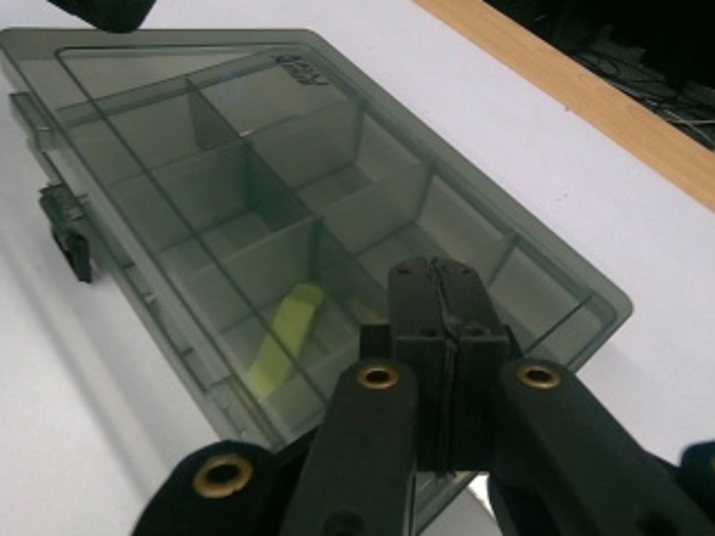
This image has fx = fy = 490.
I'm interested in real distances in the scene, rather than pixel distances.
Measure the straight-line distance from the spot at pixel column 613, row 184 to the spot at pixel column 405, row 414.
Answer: 26.6 centimeters
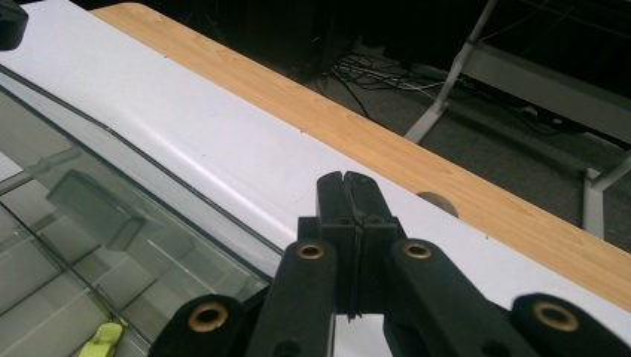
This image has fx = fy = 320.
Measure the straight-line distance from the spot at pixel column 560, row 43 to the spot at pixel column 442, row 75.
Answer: 58.2 centimeters
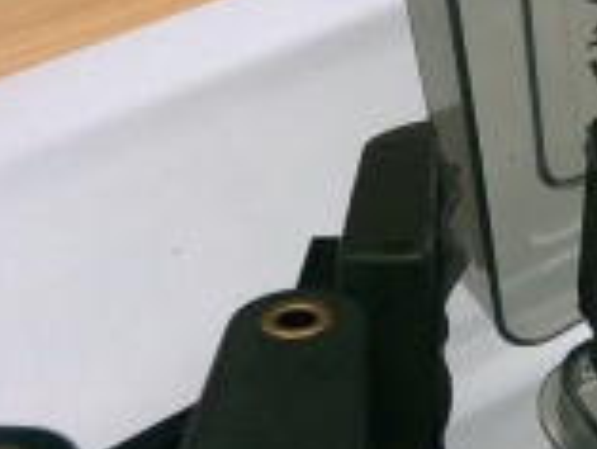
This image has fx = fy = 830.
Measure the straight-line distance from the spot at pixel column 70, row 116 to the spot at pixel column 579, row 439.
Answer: 15.7 centimeters
